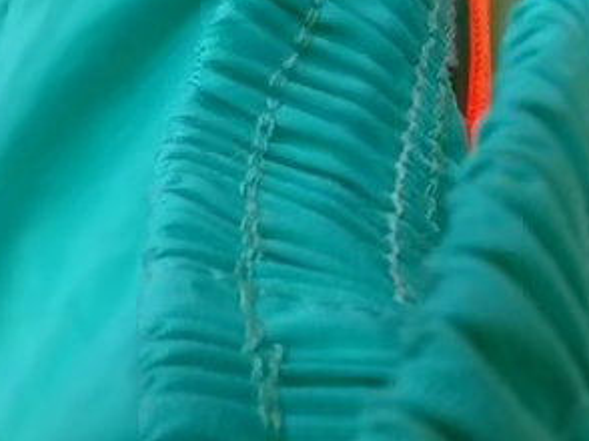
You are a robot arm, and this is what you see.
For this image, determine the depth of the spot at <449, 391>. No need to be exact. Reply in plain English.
Roughly 0.08 m from the viewpoint.
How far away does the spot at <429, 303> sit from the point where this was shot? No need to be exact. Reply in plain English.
Maybe 0.09 m.
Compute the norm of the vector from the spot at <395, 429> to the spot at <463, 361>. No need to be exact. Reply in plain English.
It comes to 0.01 m.
